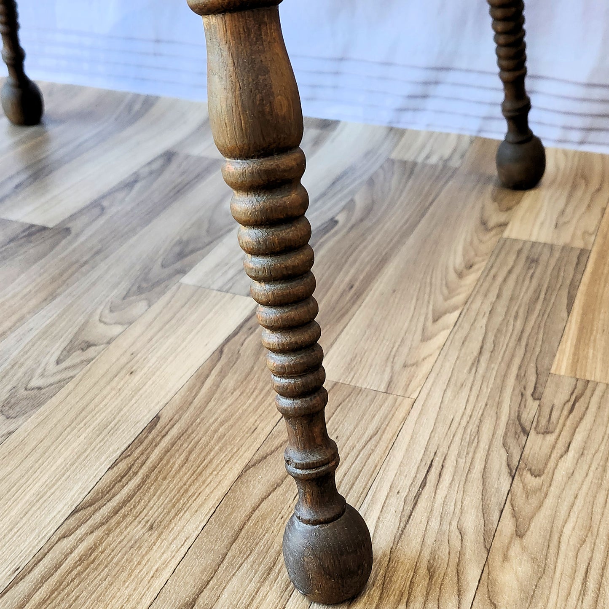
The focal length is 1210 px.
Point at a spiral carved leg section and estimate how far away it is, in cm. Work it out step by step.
Pixel: (296, 374)
Opposite edges: (263, 161), (333, 602)
Size in the image = sqrt((333 - 263)^2 + (602 - 161)^2) = 447 px
Actual size ≈ 24.4 cm
Distance from the camera = focal length * actual size / size in the image = 1210 * 24.4 / 447 = 66.0 cm
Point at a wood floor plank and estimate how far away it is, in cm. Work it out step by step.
Pixel: (421, 286)
Opposite edges: (357, 384), (490, 178)
Size in the image = sqrt((490 - 357)^2 + (384 - 178)^2) = 245 px
Actual size ≈ 20.2 cm
Distance from the camera = focal length * actual size / size in the image = 1210 * 20.2 / 245 = 99.8 cm
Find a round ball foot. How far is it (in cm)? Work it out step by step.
Pixel: (328, 557)
Opposite edges: (285, 566), (371, 548)
Size in the image = sqrt((371 - 285)^2 + (566 - 548)^2) = 88 px
Actual size ≈ 5.1 cm
Distance from the camera = focal length * actual size / size in the image = 1210 * 5.1 / 88 = 70.1 cm
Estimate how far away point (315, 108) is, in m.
1.407
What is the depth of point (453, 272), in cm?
101.5
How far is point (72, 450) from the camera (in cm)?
83.1
